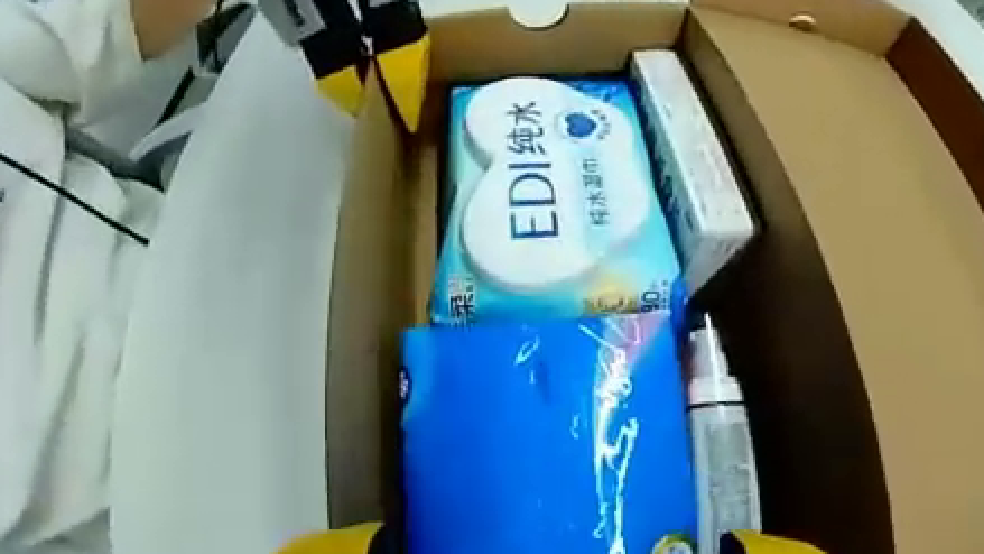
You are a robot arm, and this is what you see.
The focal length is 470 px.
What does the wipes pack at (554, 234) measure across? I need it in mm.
approx. 82 millimeters
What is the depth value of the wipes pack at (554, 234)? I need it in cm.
approx. 16.9 centimeters
